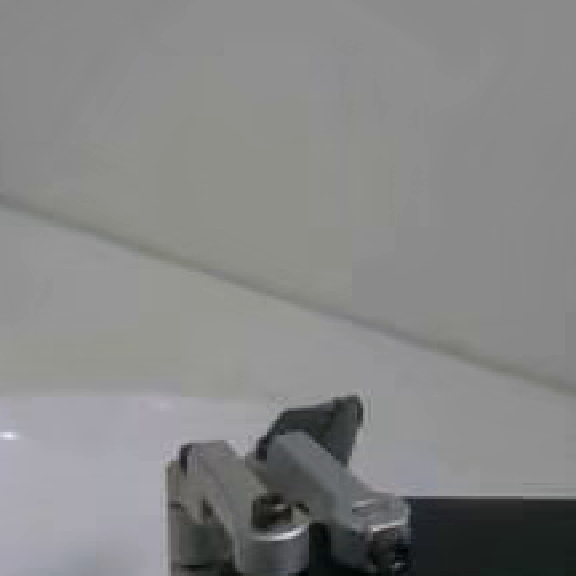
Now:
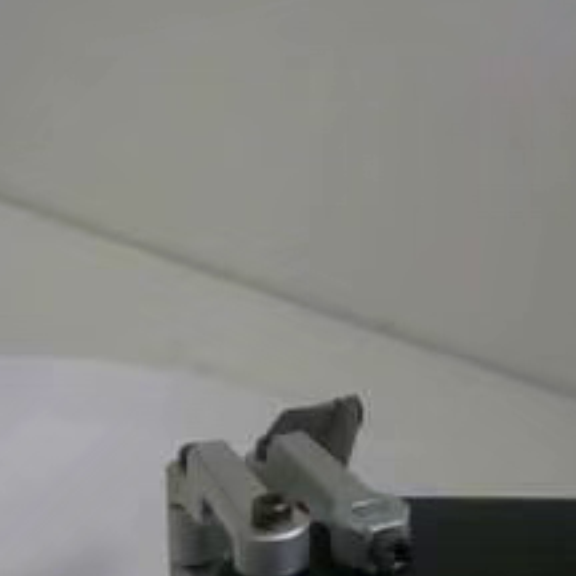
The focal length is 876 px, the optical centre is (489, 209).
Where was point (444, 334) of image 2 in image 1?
[508, 352]
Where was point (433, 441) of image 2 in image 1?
[507, 466]
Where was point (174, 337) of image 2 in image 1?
[242, 363]
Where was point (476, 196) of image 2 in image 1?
[539, 212]
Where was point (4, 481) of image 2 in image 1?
[91, 522]
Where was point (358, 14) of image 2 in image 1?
[416, 31]
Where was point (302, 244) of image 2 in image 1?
[363, 263]
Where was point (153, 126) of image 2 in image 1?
[211, 148]
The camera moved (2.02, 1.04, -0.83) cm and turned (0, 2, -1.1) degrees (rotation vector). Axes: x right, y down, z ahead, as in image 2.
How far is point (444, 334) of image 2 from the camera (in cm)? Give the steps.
Match in image 1: (508, 352)
Lens distortion: small
Corrected for the turn = (508, 352) rotated by (0, -2, 1.1) degrees = (475, 352)
Shift in x = 475 - 444 = 31 px
Pixels from centre = 475 - 489 = -14 px
Depth = (focal length * move right - pixels from centre * move ahead) / shift = (876 * 2.02 - (-14) * (-0.83)) / 31 = (1769.52 - 11.62) / 31 = 1757.9 / 31 = 56.7 cm
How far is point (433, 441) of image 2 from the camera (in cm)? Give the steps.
Match in image 1: (507, 466)
Lens distortion: small
Corrected for the turn = (507, 466) rotated by (0, -2, 1.1) degrees = (471, 466)
Shift in x = 471 - 433 = 38 px
Pixels from centre = 471 - 489 = -18 px
Depth = (focal length * move right - pixels from centre * move ahead) / shift = (876 * 2.02 - (-18) * (-0.83)) / 38 = (1769.52 - 14.94) / 38 = 1754.58 / 38 = 46.2 cm
